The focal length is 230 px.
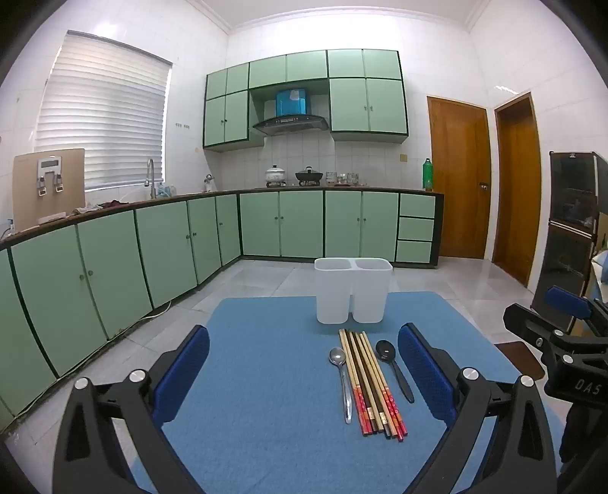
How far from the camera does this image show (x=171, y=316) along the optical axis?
1.35 metres

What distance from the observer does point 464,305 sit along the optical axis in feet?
4.54

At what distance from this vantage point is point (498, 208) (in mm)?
2039

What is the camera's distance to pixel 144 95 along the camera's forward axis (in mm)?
1358

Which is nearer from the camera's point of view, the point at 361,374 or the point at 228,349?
the point at 361,374

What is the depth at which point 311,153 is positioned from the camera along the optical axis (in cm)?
255.2

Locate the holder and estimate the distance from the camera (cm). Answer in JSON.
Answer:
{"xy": [333, 292], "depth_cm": 43.0}

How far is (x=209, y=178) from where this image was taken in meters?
2.46

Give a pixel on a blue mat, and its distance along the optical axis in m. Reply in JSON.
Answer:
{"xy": [266, 361], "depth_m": 0.350}

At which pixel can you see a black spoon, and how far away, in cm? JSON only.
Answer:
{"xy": [393, 367], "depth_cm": 31.9}

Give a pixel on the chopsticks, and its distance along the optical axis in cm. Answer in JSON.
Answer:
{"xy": [371, 380], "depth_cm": 30.1}

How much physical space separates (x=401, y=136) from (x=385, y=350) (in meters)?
2.27

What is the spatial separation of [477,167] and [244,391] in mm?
3126

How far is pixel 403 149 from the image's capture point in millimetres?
2285

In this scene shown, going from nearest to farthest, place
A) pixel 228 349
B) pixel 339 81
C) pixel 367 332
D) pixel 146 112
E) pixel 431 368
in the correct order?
pixel 431 368, pixel 228 349, pixel 367 332, pixel 146 112, pixel 339 81

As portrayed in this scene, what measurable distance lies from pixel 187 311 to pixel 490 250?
331.0 cm

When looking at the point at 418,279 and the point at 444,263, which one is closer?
the point at 418,279

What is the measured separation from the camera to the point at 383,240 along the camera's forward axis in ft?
7.06

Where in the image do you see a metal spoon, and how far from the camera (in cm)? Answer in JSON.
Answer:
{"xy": [341, 376], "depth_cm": 31.4}

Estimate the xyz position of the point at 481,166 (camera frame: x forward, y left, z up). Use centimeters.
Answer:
(207.3, -217.2, 112.9)

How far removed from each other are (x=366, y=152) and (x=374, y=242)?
1.08m

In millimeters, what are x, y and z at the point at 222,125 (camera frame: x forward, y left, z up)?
(2250, 940, 1527)
